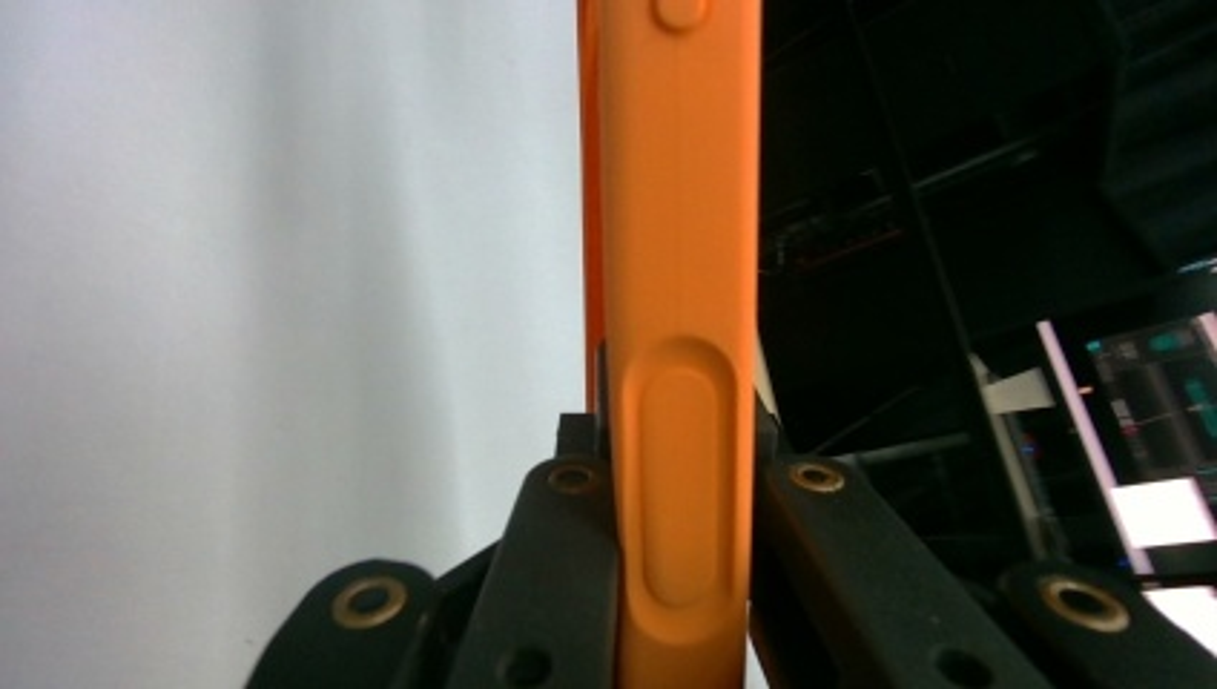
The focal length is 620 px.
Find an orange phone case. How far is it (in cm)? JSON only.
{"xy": [678, 44], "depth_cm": 5.1}
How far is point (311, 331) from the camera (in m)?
0.18
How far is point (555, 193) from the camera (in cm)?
32.0
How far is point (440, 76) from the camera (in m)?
0.27
